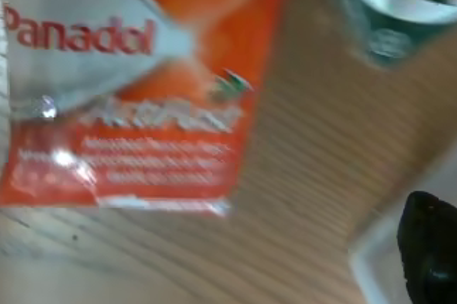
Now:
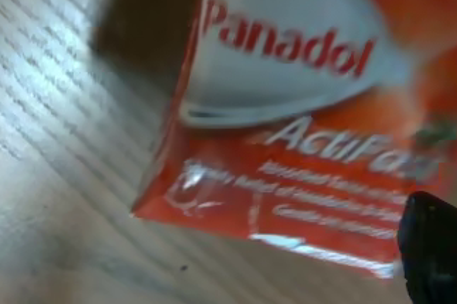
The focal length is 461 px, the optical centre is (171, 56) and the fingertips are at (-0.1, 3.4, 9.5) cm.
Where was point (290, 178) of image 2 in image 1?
[113, 148]
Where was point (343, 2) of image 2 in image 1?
out of view
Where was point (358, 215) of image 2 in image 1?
[180, 168]
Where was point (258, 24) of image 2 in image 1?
[46, 25]
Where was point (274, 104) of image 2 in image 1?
[81, 89]
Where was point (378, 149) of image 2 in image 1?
[181, 111]
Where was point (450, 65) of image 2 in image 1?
[224, 32]
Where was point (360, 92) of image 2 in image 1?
[152, 67]
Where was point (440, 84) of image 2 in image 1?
[220, 48]
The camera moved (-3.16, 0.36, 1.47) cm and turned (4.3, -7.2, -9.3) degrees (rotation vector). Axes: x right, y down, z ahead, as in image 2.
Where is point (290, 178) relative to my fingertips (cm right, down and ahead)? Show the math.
Same point in image 1: (113, 148)
Lens distortion: small
Corrected for the turn = (113, 148) rotated by (-4.3, 7.2, 9.3) degrees = (154, 177)
Shift in x = 154 − 290 = -136 px
Pixels from centre = 154 − 171 = -17 px
Depth = (focal length × move right − pixels from centre × move ahead) ÷ shift = (461 × (-3.16) − (-17) × 1.47) ÷ (-136) = (-1456.76 − (-24.99)) ÷ (-136) = -1431.77 ÷ (-136) = 10.5 cm
Right of the camera = (x − centre x) × depth ÷ focal length = (290 − 171) × 10.5 ÷ 461 = 2.7 cm
Down from the camera = (y − centre y) × depth ÷ focal length = (178 − 56) × 10.5 ÷ 461 = 2.8 cm
Offset = (right, down, depth) − fingertips = (2.7, 2.8, 10.5) − (-0.1, 3.4, 9.5) = (2.8, -0.6, 1.0) cm
Between the fingers? maybe
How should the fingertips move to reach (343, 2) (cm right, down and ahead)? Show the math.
Same point in image 1: out of view, so can't triangulate
Depth ≈ 9.1 cm
Right of the camera = (x − centre x) × depth ÷ focal length = (343 − 171) × 9.1 ÷ 461 = 3.4 cm
Down from the camera = (y − centre y) × depth ÷ focal length = (2 − 56) × 9.1 ÷ 461 = -1.1 cm
Offset = (right, down, depth) − fingertips = (3.4, -1.1, 9.1) − (-0.1, 3.4, 9.5) = (3.5, -4.5, -0.4) cm
Between the fingers? no
